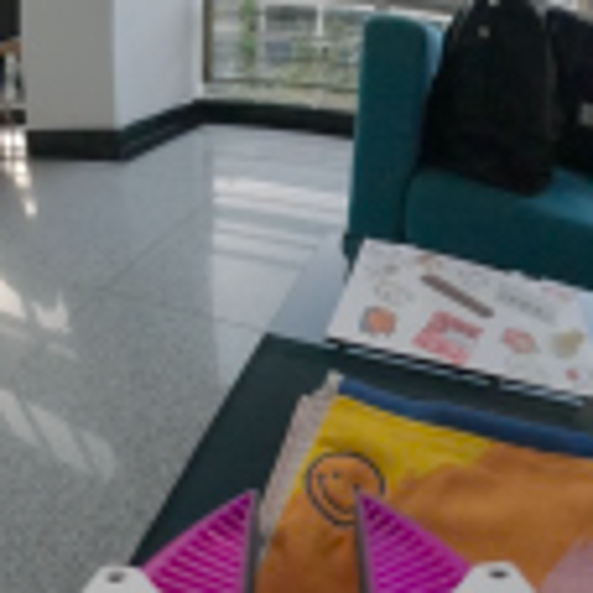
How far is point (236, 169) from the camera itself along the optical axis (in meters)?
2.043

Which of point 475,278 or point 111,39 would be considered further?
point 111,39

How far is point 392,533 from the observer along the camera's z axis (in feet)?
0.388

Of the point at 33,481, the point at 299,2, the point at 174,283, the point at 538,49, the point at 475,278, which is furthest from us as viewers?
the point at 299,2

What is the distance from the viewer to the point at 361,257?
1.329 feet

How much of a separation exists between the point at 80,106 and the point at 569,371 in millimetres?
2578

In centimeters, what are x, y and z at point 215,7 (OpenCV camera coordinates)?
(-52.0, -188.8, 249.3)

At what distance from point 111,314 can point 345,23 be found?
7.425 feet

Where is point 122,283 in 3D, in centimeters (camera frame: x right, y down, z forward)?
(-49.0, -4.1, 122.0)

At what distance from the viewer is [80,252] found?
1.364m

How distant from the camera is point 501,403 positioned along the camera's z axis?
263mm

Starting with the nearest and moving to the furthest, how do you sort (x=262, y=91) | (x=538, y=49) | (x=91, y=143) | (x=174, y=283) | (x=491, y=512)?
1. (x=491, y=512)
2. (x=538, y=49)
3. (x=174, y=283)
4. (x=91, y=143)
5. (x=262, y=91)

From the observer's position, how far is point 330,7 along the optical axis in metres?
2.352

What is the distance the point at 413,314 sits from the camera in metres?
0.337

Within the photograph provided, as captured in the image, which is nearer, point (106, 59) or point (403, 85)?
point (403, 85)

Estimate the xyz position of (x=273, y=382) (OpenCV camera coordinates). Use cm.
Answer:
(-1.4, 5.3, 27.7)

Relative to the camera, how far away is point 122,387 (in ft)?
2.912

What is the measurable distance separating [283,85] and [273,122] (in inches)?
10.59

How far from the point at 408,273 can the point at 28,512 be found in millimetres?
715

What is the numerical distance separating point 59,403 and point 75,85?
2.005m

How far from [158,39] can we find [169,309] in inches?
75.75

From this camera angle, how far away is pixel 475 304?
353 mm

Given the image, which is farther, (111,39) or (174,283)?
(111,39)
